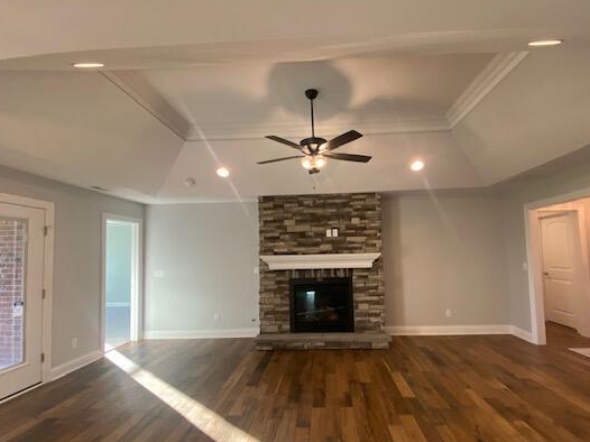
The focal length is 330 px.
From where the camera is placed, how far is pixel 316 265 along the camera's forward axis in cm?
526

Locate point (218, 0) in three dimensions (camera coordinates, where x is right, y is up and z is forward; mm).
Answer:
(-315, 916, 1441)

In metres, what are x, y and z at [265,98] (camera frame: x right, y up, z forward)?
(-0.30, 1.28, 3.54)

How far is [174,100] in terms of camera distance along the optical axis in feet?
12.1

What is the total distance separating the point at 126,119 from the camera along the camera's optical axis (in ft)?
11.6

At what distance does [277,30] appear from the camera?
1560 millimetres

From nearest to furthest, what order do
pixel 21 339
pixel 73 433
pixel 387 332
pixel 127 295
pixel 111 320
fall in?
pixel 73 433 → pixel 21 339 → pixel 387 332 → pixel 111 320 → pixel 127 295

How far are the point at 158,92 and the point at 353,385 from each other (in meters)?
3.70

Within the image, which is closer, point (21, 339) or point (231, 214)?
point (21, 339)

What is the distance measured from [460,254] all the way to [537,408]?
3093 mm

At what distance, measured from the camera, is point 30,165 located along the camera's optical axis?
3617 millimetres

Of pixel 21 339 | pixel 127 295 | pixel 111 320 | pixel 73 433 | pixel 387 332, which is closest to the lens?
pixel 73 433

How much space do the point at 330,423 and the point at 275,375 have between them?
4.33ft

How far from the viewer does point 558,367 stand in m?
3.69

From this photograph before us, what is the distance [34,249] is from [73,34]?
327cm

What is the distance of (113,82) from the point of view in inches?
119

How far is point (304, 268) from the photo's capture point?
5.31 metres

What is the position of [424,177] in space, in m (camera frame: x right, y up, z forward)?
(1.98, 0.65, 4.90)

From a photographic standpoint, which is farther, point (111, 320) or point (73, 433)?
point (111, 320)

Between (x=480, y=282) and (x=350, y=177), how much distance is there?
296 cm

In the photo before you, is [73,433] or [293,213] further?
[293,213]

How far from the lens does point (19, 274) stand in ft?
12.4

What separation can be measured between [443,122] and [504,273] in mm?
3061
